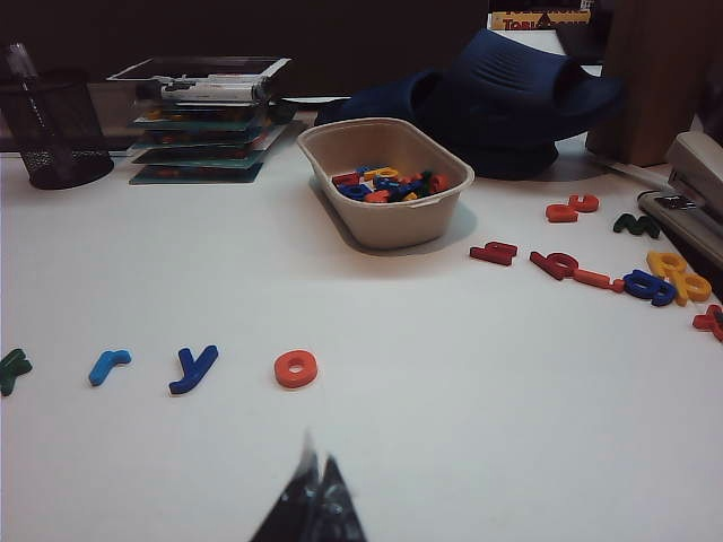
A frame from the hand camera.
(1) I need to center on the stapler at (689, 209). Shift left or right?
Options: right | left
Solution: right
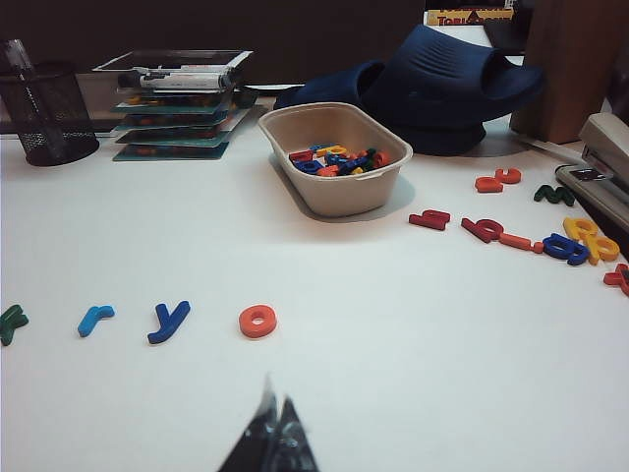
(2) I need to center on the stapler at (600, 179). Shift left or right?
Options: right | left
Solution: right
